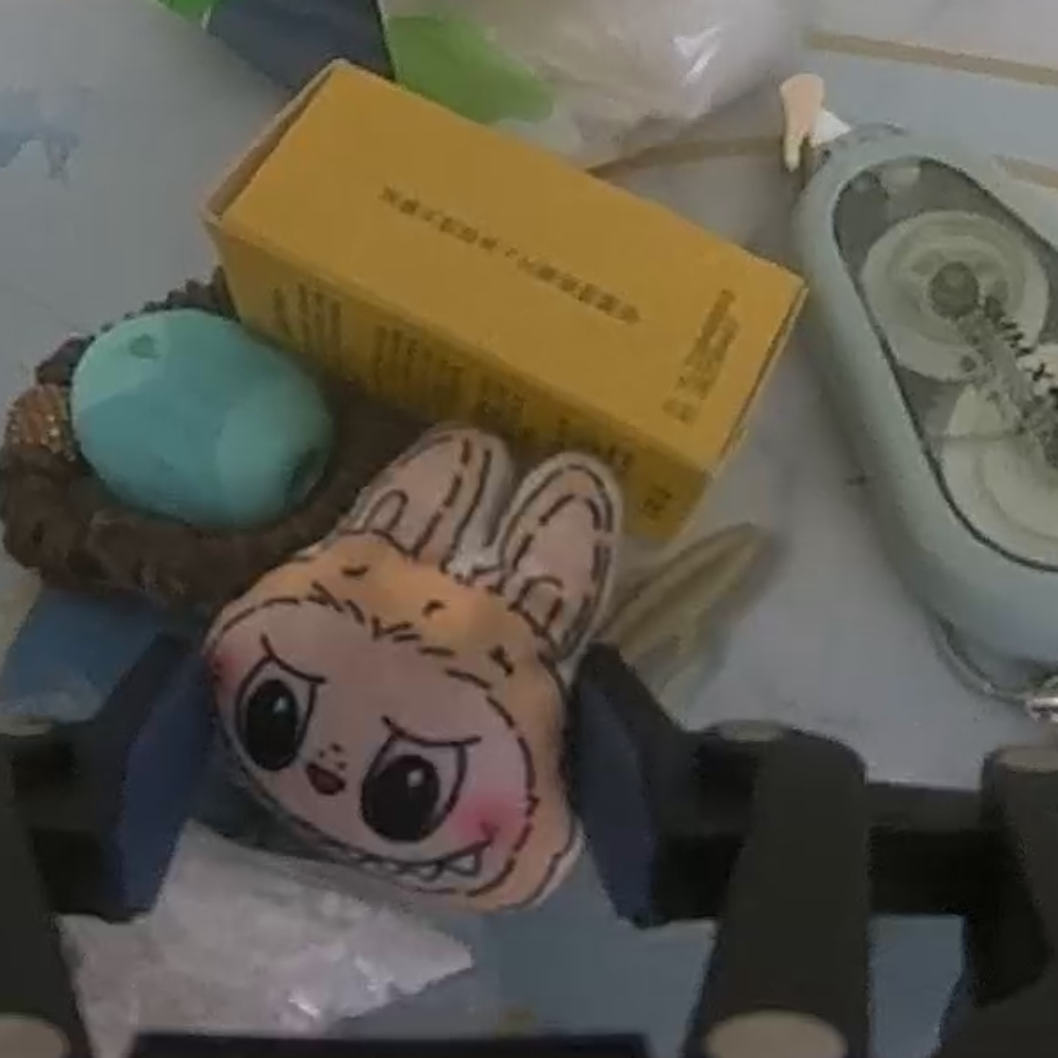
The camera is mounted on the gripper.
To slide the correction tape dispenser at (1007, 377) to the horizontal centre of the photo, which way should it move, left or right?
=> Left.
Leave the leftmost of the two items and take the other. Which one gets taken, the plush rabbit-face toy at (406, 715) or the correction tape dispenser at (1007, 377)?
=> The correction tape dispenser.
